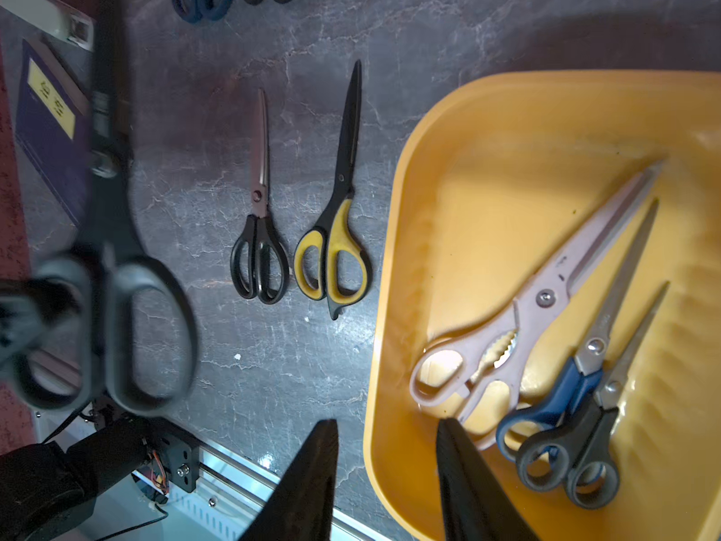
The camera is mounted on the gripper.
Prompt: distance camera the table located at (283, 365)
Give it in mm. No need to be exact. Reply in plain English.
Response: The depth of the table located at (283, 365) is 303 mm.

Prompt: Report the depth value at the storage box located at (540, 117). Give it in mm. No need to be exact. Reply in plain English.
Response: The image puts the storage box located at (540, 117) at a depth of 153 mm.

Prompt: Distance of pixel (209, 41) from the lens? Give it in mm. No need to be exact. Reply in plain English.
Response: The image puts pixel (209, 41) at a depth of 275 mm.

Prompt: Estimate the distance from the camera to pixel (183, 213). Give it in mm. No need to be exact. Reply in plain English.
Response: Pixel (183, 213) has a depth from the camera of 328 mm.

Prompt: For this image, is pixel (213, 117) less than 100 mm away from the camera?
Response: No.

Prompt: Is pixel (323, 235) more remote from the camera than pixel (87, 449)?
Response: No.

